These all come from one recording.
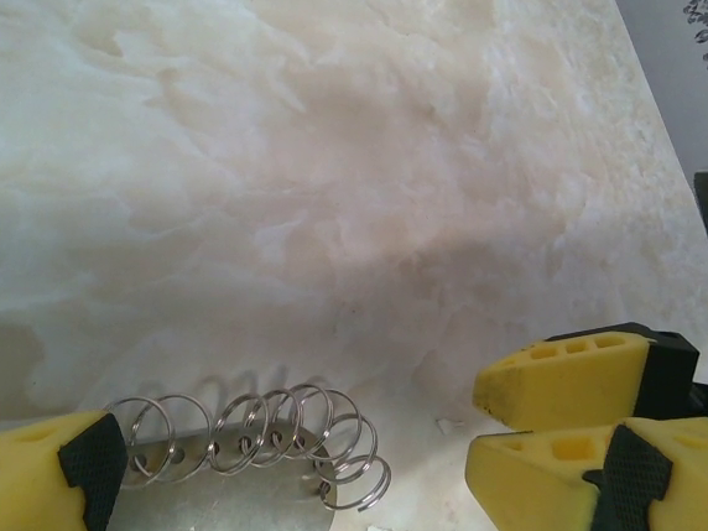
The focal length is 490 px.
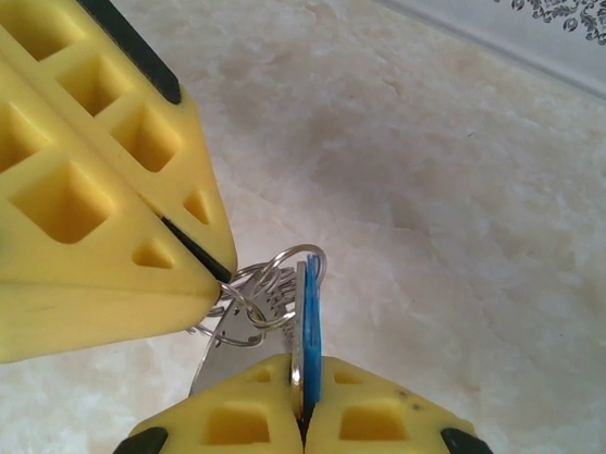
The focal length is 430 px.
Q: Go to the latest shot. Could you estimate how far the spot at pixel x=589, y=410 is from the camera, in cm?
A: 30.6 centimeters.
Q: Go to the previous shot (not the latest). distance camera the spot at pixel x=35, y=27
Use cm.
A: 14.4 centimeters.
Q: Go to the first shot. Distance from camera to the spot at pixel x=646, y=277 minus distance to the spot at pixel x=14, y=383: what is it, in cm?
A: 24.3 centimeters.
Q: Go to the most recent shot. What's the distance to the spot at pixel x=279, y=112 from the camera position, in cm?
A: 44.5 centimeters.
